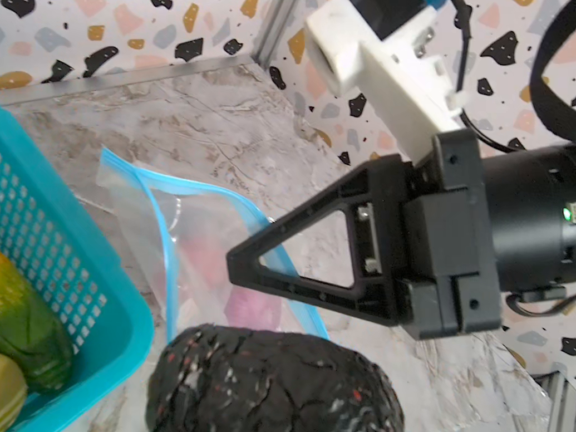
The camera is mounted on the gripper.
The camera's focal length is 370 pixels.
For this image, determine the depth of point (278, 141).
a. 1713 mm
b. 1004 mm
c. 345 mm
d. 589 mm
d

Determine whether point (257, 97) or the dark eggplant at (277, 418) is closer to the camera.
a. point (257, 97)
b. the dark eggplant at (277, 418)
b

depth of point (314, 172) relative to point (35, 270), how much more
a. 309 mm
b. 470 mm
a

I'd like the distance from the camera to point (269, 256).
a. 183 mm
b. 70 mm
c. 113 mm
a

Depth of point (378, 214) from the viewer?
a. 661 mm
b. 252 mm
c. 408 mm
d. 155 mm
d

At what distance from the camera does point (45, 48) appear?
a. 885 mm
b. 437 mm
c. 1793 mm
b

